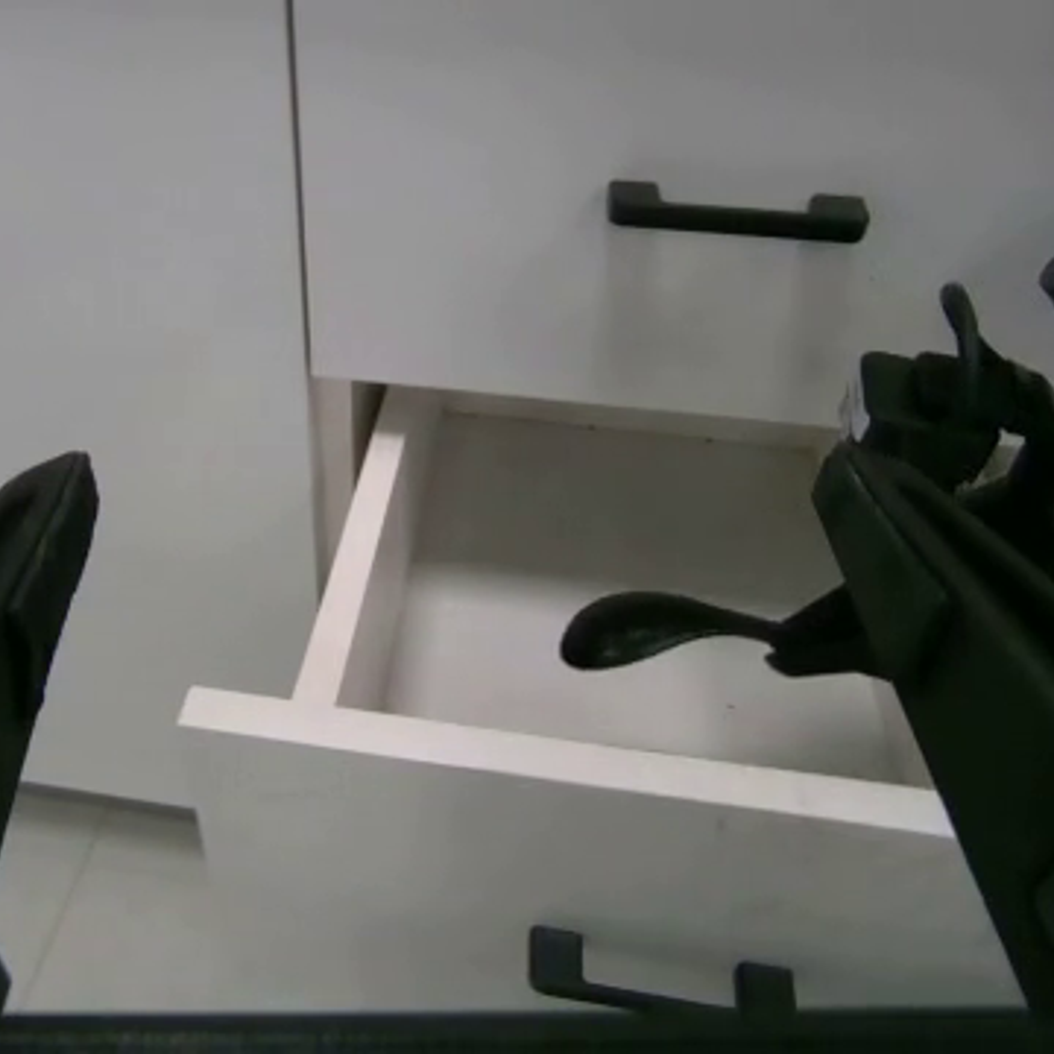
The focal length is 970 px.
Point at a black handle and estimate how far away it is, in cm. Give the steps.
Location: (838, 218)
Edge pixels: (609, 204), (869, 221)
Apparent span = √((869 - 609)² + (221 - 204)²) = 261 px
True span ≈ 10.1 cm
Distance from the camera = focal length · true span / apparent span = 970 · 10.1 / 261 = 37.5 cm
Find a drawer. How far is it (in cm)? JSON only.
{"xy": [674, 806], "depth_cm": 31.7}
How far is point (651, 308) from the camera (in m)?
0.432
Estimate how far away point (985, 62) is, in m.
0.352
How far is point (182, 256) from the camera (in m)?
0.449
